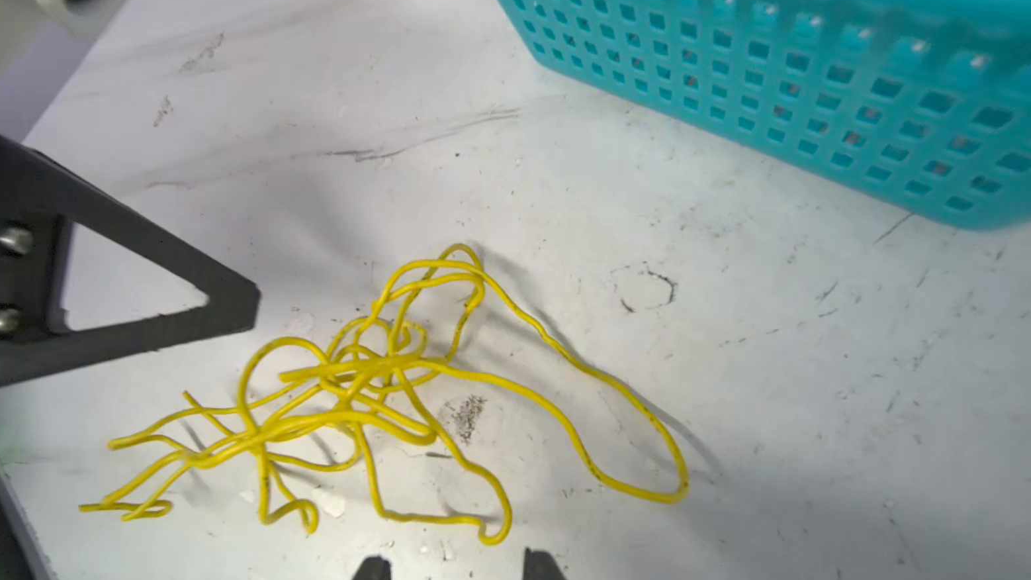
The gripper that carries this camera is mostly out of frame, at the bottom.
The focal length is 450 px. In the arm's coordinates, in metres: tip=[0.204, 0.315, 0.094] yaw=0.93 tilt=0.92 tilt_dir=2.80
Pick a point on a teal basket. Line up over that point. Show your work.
Teal basket: at (893, 62)
Spot straight below the gripper: (523, 552)
Offset right in the picture ≈ 0.109 m
Offset up in the picture ≈ 0.103 m
Picture right, in the arm's axes = (cos(yaw), sin(yaw)) = (cos(0.93), sin(0.93)) = (0.598, 0.802)
Picture up, in the arm's axes = (-sin(yaw), cos(yaw)) = (-0.802, 0.598)
Move = offset right × picture right + offset up × picture up = 0.109 × (0.598, 0.802) + 0.103 × (-0.802, 0.598) = (-0.017, 0.149) m
Goal = tip + move = (0.204, 0.315) + (-0.017, 0.149) = (0.187, 0.464) m
Distance to move = √((-0.017)² + 0.149²) = 0.150 m
Lined up before moving (within 0.02 m)? 0.150 ≥ 0.02, so no
